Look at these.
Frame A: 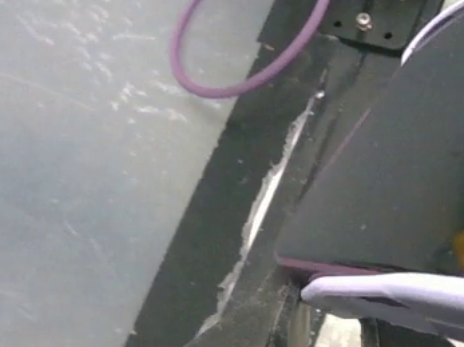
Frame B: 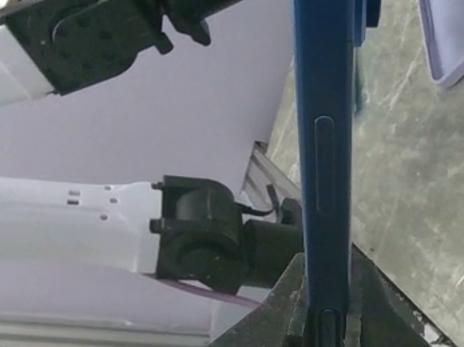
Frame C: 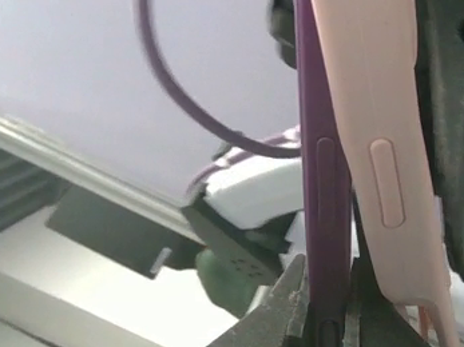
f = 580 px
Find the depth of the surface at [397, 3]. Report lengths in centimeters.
7.3 centimetres
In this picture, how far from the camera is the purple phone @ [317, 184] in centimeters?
9.2 centimetres
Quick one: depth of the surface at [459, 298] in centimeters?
45.2 centimetres
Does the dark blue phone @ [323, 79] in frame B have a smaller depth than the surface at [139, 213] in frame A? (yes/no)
yes
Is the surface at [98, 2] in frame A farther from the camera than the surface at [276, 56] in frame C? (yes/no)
no
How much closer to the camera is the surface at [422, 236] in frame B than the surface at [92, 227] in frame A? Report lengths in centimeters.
5.8 centimetres
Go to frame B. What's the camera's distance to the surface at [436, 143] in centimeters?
39.0 centimetres
